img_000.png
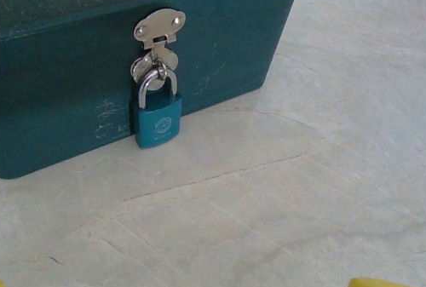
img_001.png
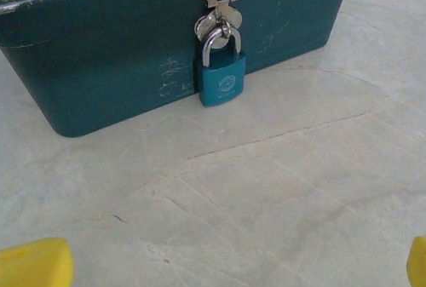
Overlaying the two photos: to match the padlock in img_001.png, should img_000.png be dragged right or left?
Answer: right
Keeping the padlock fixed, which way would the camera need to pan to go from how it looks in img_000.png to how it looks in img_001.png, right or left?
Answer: left
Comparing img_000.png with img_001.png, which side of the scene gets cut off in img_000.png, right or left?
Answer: left
